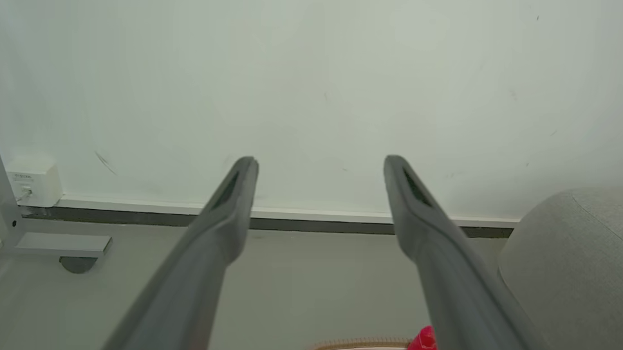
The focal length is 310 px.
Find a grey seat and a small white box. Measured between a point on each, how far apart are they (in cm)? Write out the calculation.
Grey seat: pixel (611, 259), depth: about 44.9 cm
Small white box: pixel (31, 170), depth: about 62.2 cm
Offset in the image plane: about 103.5 cm
Depth offset = 62.2 - 44.9 = 17.3 cm
Straight-line distance = sqrt(offset in the image plane^2 + depth offset^2) = sqrt(103.5^2 + 17.3^2) = 104.9 cm
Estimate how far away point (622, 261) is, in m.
0.44
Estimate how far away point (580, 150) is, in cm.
79.2
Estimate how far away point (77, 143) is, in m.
0.65
